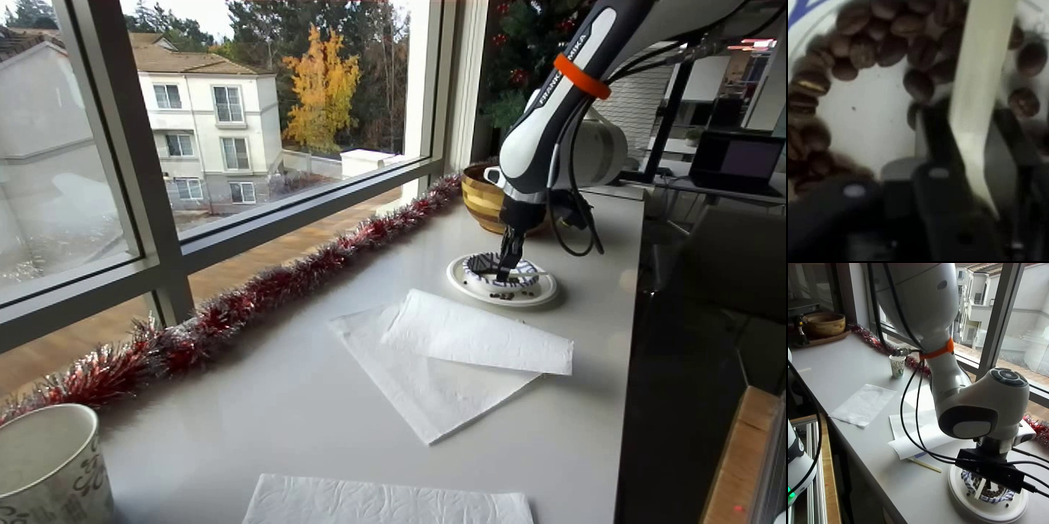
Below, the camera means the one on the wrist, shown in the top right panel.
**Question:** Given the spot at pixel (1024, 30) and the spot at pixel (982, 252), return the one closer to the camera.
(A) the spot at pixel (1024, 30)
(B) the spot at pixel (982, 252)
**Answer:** B

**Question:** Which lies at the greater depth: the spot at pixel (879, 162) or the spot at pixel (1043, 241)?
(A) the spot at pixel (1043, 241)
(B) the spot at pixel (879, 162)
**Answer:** B

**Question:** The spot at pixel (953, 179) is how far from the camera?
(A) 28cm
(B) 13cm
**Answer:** B

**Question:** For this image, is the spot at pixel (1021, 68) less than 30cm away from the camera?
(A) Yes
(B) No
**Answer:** A

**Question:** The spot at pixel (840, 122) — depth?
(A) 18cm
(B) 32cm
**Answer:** A

